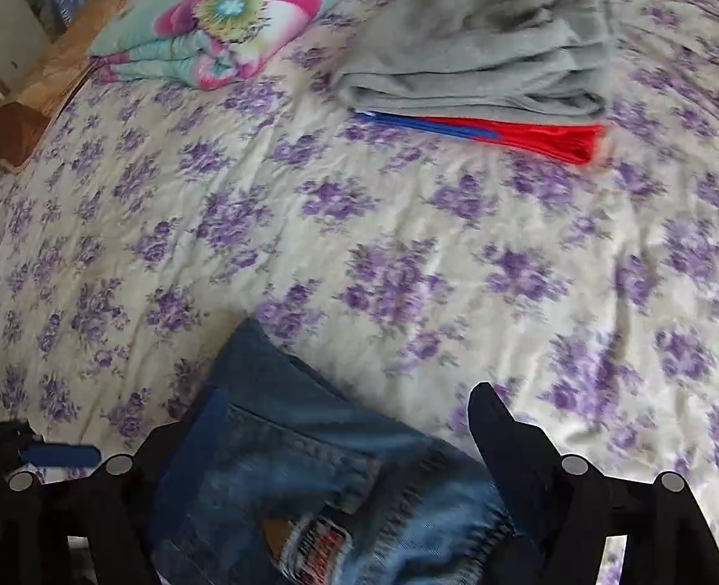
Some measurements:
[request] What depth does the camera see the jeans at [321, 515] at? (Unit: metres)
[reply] 0.164 m.
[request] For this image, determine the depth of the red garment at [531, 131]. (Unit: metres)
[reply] 0.280 m.
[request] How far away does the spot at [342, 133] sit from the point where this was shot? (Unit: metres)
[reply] 0.333 m.
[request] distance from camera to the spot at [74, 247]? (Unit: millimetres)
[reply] 340 mm.
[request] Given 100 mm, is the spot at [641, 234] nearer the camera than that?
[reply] No.
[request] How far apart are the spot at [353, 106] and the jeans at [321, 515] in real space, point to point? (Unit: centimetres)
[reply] 31.5 cm.
